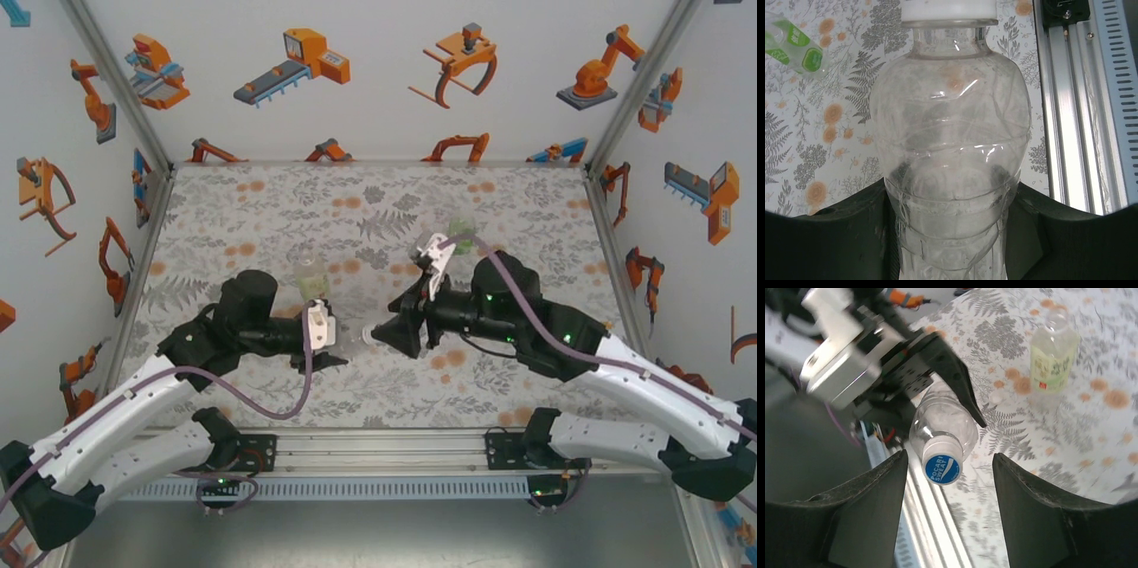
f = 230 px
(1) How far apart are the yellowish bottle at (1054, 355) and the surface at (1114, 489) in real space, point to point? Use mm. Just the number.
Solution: 251
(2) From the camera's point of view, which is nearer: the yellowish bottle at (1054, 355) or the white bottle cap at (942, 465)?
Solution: white bottle cap
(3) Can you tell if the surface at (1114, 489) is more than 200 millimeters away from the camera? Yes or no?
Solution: Yes.
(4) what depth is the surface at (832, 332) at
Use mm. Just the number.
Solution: 132
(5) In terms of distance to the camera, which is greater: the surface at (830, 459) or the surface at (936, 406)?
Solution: surface at (830, 459)
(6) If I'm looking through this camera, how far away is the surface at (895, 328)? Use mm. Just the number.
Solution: 217
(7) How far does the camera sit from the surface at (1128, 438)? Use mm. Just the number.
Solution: 404
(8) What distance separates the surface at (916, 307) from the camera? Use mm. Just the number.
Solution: 721
